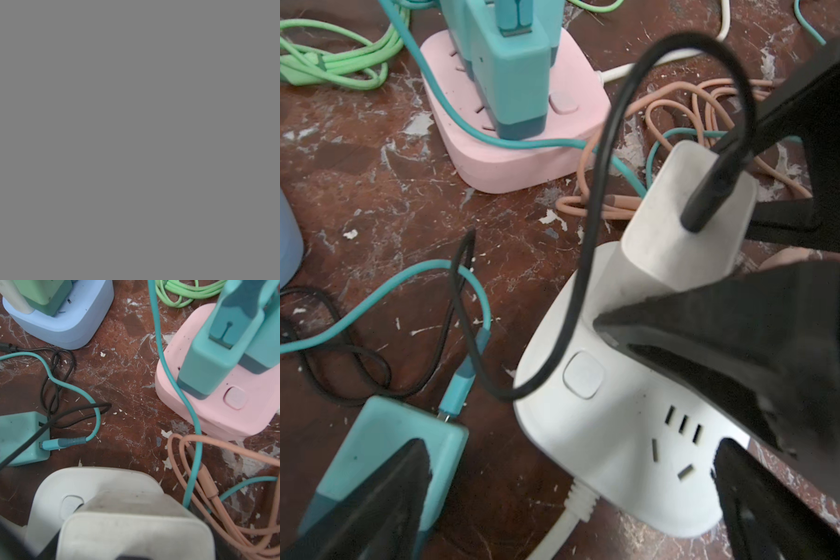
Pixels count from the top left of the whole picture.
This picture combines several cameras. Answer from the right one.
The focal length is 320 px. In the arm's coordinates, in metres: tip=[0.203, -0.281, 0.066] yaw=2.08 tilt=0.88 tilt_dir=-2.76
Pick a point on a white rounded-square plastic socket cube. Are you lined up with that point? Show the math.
White rounded-square plastic socket cube: at (610, 426)
Where the gripper would land if lowered vertically: (557, 452)
Error right in the image ≈ 0.021 m
Error up in the image ≈ 0.009 m
Image right, in the arm's axes = (cos(yaw), sin(yaw)) = (cos(2.08), sin(2.08)) = (-0.487, 0.873)
Image up, in the arm's axes = (-sin(yaw), cos(yaw)) = (-0.873, -0.487)
Move = error right × image right + error up × image up = 0.021 × (-0.487, 0.873) + 0.009 × (-0.873, -0.487) = (-0.018, 0.014) m
Target = tip + move = (0.203, -0.281) + (-0.018, 0.014) = (0.185, -0.267) m
Distance to move = √((-0.018)² + 0.014²) = 0.023 m
Lined up (within 0.02 m)? 0.023 ≥ 0.02, so no
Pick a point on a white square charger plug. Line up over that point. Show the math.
White square charger plug: at (668, 243)
Where the gripper would land if lowered vertically: (557, 452)
Error right in the image ≈ 0.024 m
Error up in the image ≈ 0.054 m
Image right, in the arm's axes = (cos(yaw), sin(yaw)) = (cos(2.08), sin(2.08)) = (-0.487, 0.873)
Image up, in the arm's axes = (-sin(yaw), cos(yaw)) = (-0.873, -0.487)
Move = error right × image right + error up × image up = 0.024 × (-0.487, 0.873) + 0.054 × (-0.873, -0.487) = (-0.059, -0.005) m
Target = tip + move = (0.203, -0.281) + (-0.059, -0.005) = (0.144, -0.286) m
Distance to move = √((-0.059)² + (-0.005)²) = 0.059 m
Lined up already (within 0.02 m)? 0.059 ≥ 0.02, so no
